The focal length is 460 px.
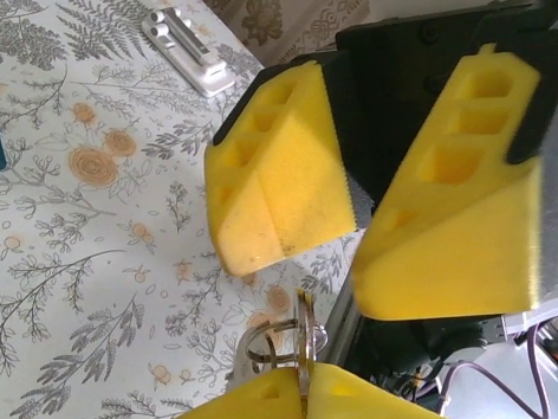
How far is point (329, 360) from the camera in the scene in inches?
17.14

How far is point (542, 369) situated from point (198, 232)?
64.2cm

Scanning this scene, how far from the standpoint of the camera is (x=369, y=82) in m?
0.150

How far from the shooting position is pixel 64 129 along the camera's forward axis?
1.275 feet

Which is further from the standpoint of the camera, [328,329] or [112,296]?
[328,329]

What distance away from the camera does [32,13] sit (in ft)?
1.427

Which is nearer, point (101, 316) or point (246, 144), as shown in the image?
point (246, 144)

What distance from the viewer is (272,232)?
125 millimetres

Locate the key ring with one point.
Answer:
(274, 347)

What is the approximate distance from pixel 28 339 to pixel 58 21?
1.020ft

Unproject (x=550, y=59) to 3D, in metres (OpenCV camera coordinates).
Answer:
(0.055, -0.031, 0.092)

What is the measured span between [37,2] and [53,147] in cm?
16.9

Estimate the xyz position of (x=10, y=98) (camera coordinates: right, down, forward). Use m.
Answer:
(-0.211, -0.087, 0.371)

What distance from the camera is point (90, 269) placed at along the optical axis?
0.337 m

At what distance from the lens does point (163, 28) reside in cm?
52.0

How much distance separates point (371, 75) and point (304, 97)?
3.1 cm

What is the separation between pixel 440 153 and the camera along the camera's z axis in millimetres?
91

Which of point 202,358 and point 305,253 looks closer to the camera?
point 202,358
